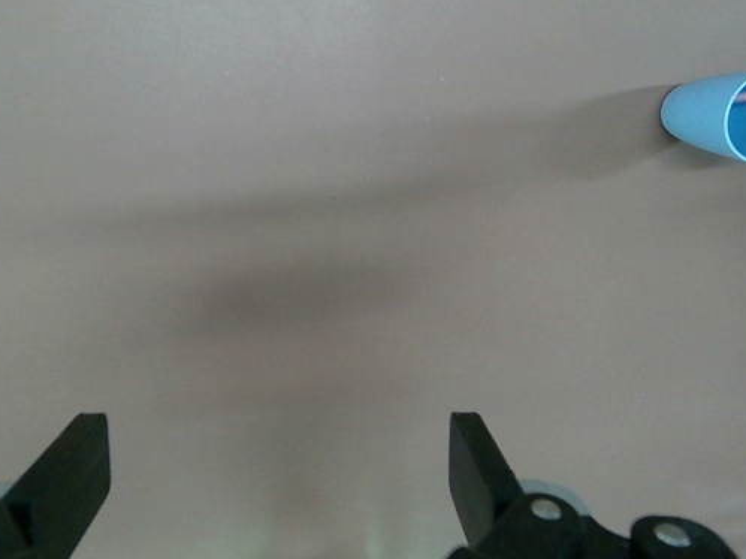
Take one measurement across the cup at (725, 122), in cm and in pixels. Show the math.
Real size ≈ 7.1 cm
Edges: (725, 75), (725, 156)
Size in the image = 156 − 75 = 81 px
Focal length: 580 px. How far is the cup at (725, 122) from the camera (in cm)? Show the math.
Distance from the camera = focal length × real size ÷ size in the image = 580 × 7.1 ÷ 81 = 50.8 cm
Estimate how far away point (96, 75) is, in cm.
52.6
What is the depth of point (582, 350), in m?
0.629
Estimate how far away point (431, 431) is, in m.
0.642
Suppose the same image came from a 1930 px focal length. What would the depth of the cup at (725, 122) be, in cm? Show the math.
Distance from the camera = focal length × real size ÷ size in the image = 1930 × 7.1 ÷ 81 = 169.2 cm
